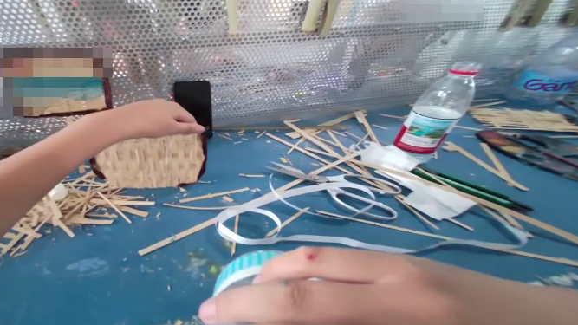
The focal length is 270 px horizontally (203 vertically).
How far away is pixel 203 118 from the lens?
0.55 m

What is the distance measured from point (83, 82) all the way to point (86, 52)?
0.236ft

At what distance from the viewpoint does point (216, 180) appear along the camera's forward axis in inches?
18.16

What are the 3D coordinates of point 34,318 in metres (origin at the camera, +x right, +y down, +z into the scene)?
(-0.247, 0.211, 0.228)

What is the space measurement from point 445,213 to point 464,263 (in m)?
0.09

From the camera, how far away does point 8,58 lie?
0.31 m

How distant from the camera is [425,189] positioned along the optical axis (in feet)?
1.66

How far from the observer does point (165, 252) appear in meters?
0.33

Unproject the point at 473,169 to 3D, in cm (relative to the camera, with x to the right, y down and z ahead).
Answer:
(29.8, 1.1, 60.5)

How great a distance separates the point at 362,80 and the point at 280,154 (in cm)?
54.8

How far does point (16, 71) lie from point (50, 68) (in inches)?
2.09

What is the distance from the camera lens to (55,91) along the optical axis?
1.164 feet

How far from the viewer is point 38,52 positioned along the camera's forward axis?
0.33 meters

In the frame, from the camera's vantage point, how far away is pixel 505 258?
1.424 ft

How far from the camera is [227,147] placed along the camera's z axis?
562mm

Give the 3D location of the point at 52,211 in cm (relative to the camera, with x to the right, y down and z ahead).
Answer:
(-33.4, 10.0, 32.3)

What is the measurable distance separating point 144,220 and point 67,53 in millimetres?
394

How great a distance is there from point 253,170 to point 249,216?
0.12m
